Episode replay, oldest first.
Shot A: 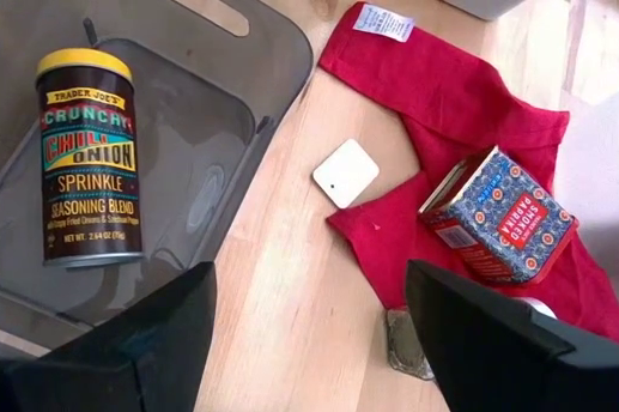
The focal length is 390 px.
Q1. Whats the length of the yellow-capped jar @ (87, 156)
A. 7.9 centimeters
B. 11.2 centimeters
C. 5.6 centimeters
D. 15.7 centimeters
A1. B.

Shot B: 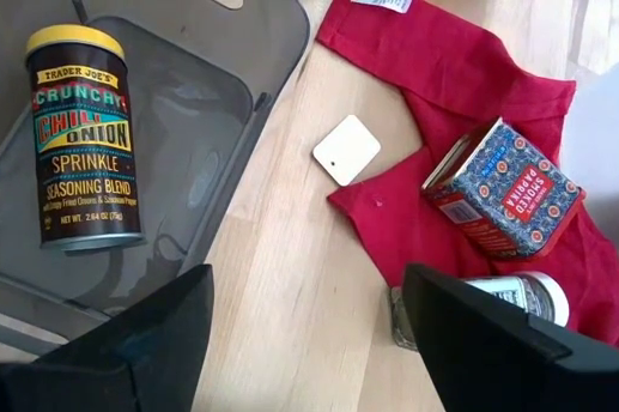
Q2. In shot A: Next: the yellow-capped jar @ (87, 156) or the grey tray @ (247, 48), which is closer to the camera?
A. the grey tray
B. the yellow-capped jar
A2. B.

